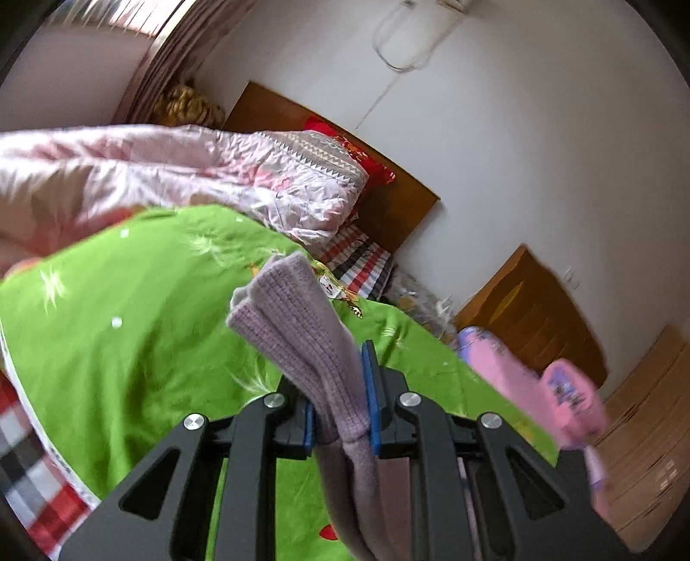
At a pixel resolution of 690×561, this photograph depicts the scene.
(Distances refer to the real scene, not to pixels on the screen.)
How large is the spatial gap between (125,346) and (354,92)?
1.762 m

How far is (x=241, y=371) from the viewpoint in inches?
8.13

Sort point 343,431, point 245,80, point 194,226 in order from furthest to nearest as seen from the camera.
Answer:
point 245,80 > point 194,226 > point 343,431

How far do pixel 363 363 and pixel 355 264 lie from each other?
42.22 inches

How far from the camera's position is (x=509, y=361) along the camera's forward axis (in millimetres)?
1277

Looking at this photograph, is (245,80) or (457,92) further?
(245,80)

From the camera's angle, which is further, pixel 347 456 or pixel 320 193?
pixel 320 193

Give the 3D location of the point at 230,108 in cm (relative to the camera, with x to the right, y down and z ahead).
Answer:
(-83.3, -129.3, 152.5)

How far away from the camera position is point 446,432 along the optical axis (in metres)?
0.061

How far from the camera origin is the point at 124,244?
0.224 meters

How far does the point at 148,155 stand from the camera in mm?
608

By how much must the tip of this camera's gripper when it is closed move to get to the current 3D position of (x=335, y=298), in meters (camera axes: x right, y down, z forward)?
(-0.012, -0.013, 0.264)

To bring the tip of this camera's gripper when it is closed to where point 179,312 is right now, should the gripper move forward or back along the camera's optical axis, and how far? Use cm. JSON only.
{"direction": "forward", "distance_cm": 7.8}

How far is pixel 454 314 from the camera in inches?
67.81

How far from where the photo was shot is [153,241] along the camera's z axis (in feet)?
0.820

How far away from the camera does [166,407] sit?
0.475ft

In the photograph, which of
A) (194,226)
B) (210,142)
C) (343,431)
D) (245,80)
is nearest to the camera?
(343,431)

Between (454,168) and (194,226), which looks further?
(454,168)

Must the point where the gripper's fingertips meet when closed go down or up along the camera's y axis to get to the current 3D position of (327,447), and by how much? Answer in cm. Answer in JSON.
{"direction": "down", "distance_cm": 2.3}

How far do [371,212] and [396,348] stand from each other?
1.299 metres

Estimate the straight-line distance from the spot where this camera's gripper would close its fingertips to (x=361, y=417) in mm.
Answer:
50

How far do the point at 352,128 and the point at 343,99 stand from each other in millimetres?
219

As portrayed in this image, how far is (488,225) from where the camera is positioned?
58.62 inches

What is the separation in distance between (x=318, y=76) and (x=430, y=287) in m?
1.610

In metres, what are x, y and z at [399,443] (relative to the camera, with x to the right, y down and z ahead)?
(0.016, 0.045, 0.063)

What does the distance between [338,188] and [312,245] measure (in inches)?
14.74

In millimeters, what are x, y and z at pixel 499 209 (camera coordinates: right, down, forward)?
(987, -468, 1435)
